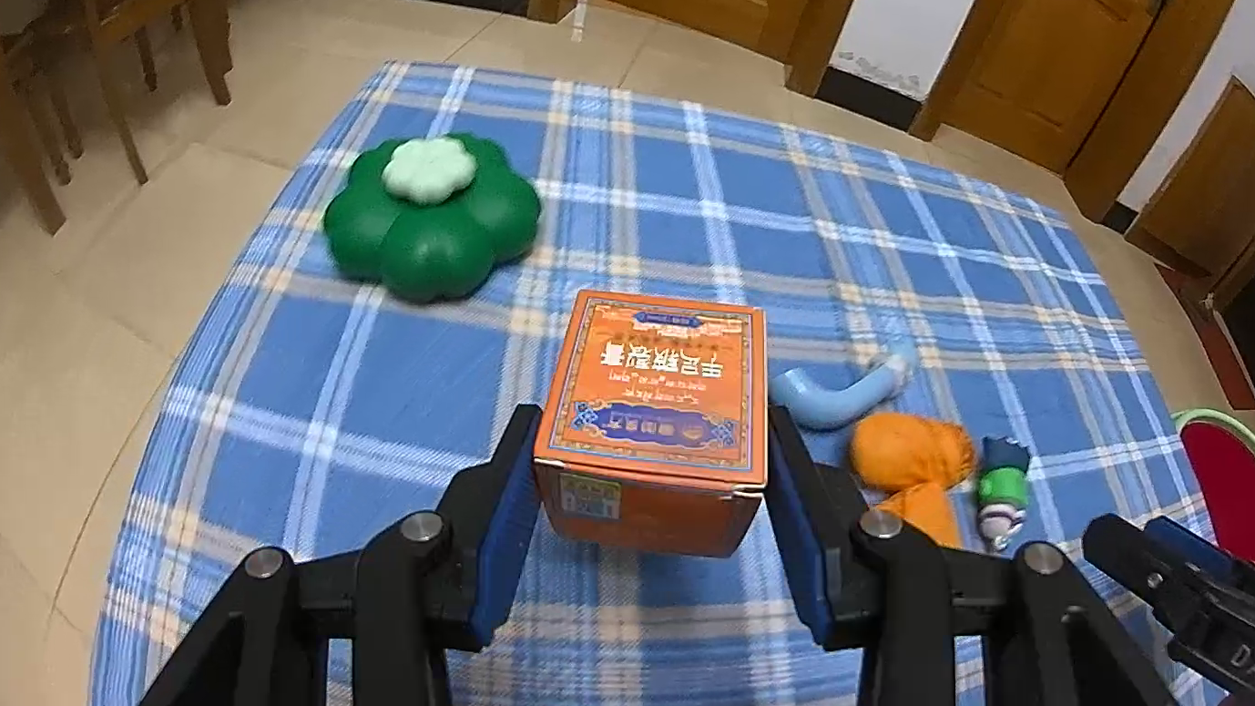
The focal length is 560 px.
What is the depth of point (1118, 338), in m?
0.307
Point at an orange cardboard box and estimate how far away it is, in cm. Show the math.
Position in the image: (653, 431)
Edges: (543, 412), (765, 435)
Size in the image = √((765 − 543)² + (435 − 412)²) = 223 px
Physical size ≈ 4.4 cm
Distance from the camera = focal length × physical size / size in the image = 560 × 4.4 / 223 = 11.0 cm
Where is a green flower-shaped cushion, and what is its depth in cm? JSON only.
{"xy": [440, 250], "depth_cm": 20.2}
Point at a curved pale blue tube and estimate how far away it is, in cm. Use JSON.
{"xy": [814, 406], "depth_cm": 20.1}
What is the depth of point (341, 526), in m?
0.145
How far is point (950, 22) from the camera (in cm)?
144.3
